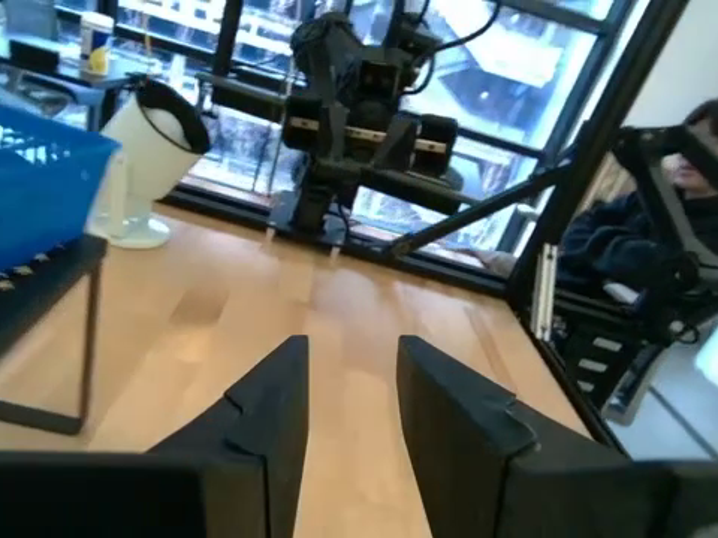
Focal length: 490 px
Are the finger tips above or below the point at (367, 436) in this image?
above

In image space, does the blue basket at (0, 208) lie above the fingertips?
yes

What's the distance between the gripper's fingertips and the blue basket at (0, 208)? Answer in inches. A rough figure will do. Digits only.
7

